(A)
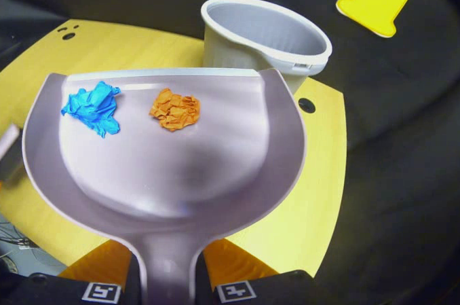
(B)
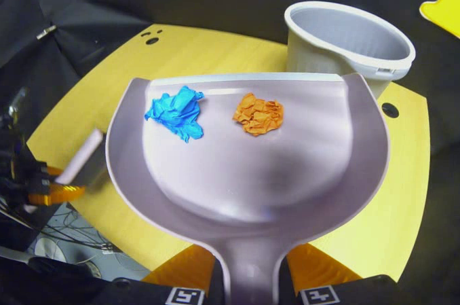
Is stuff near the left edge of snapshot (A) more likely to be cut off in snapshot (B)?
no

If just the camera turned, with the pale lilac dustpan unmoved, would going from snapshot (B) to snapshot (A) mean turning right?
yes

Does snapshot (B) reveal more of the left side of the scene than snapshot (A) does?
yes

